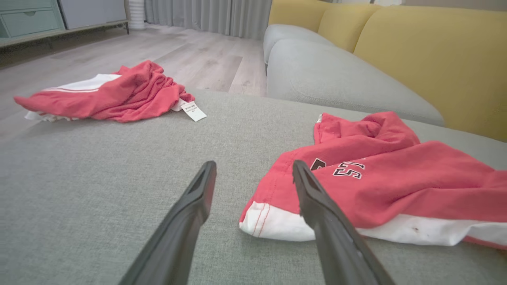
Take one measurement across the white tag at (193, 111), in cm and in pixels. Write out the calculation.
Actual size: about 3.3 cm
Edges: (186, 103), (200, 119)
Apparent size = sqrt((200 - 186)^2 + (119 - 103)^2) = 21 px
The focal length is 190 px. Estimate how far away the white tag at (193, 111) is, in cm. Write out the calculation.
Depth = focal length * actual size / apparent size = 190 * 3.3 / 21 = 29.9 cm
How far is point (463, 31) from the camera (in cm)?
64.4
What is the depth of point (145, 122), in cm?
27.7
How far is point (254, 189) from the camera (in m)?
0.204
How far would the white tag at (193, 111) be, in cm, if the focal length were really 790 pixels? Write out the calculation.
Depth = focal length * actual size / apparent size = 790 * 3.3 / 21 = 124.1 cm
